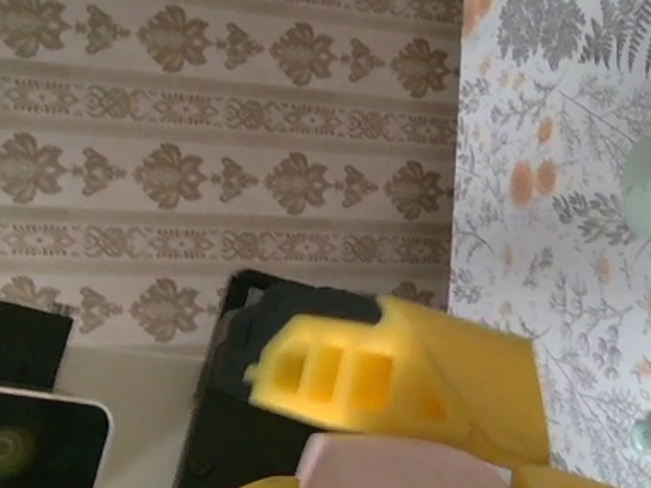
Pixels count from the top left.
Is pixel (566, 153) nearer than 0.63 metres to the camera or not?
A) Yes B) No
A)
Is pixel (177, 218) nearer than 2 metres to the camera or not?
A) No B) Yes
B)
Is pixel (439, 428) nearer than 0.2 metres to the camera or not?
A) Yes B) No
A)
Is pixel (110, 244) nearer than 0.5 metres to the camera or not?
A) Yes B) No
B)
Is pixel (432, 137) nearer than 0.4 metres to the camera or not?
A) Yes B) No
B)
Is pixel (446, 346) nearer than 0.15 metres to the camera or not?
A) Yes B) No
A)
